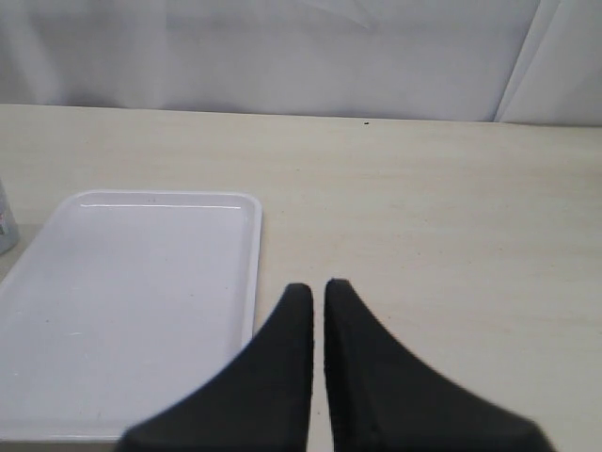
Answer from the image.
<question>How far from the camera would you say the tray at (132, 301) is?
A) 34 centimetres
B) 19 centimetres
C) 62 centimetres
D) 10 centimetres</question>
<answer>A</answer>
<question>What is the distance between the camera and the point at (454, 217)?
A) 44 centimetres
B) 87 centimetres
C) 172 centimetres</question>
<answer>A</answer>
<question>Which is at less depth: the point at (106, 204) or the point at (352, 145)?
A) the point at (106, 204)
B) the point at (352, 145)</question>
<answer>A</answer>
<question>Please report the distance between the lens and the point at (213, 160).
A) 98 centimetres
B) 52 centimetres
C) 27 centimetres
D) 15 centimetres</question>
<answer>B</answer>
<question>How far away from the viewer does the point at (376, 380) sit?
A) 14 centimetres
B) 7 centimetres</question>
<answer>B</answer>
<question>Estimate the camera's range to the point at (373, 389).
A) 16 centimetres
B) 4 centimetres
C) 7 centimetres
D) 10 centimetres</question>
<answer>C</answer>
<question>Distance, the tray at (132, 301) to the point at (213, 160)?
A) 21 centimetres
B) 11 centimetres</question>
<answer>A</answer>
<question>Less than 20 centimetres from the camera: is that where the point at (269, 233) is?
A) Yes
B) No</question>
<answer>B</answer>
